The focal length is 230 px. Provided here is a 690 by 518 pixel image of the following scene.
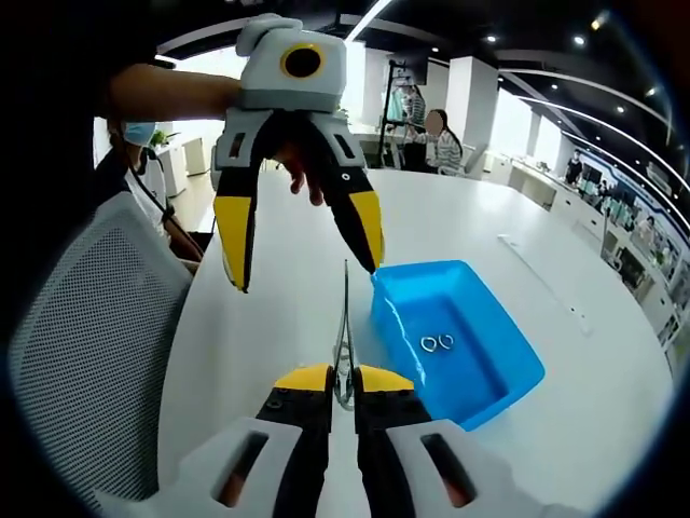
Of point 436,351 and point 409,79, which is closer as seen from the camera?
point 436,351

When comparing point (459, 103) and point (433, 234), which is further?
point (459, 103)

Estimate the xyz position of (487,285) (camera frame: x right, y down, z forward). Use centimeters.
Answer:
(21.1, 3.2, 29.3)

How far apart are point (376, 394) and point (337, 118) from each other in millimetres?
183

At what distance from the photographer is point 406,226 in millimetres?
414

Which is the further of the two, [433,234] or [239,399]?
[433,234]

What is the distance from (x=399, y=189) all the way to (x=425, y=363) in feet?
1.614

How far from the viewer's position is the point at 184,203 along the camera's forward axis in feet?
7.279

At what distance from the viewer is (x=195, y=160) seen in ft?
9.755

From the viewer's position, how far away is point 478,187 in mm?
739

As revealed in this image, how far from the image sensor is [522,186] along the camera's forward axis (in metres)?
2.362

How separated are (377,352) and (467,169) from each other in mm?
2231

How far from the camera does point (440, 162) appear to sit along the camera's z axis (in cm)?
189.6

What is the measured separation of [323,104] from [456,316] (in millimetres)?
253

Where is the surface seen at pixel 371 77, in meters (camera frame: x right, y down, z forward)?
(0.443, -3.309, 3.023)

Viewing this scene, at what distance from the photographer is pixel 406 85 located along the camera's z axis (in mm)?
1391

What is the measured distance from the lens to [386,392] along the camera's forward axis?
0.080 metres
